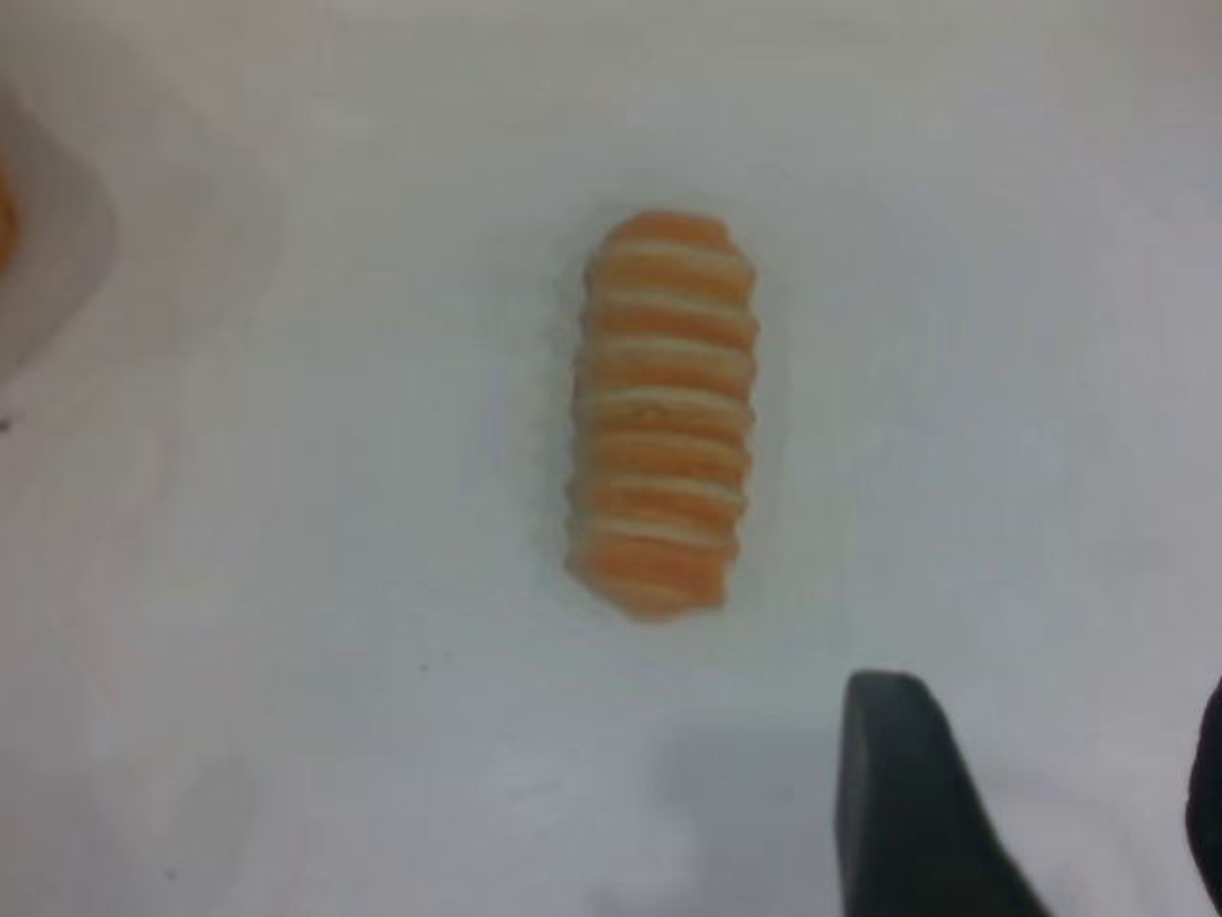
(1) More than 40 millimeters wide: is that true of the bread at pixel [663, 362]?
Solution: Yes.
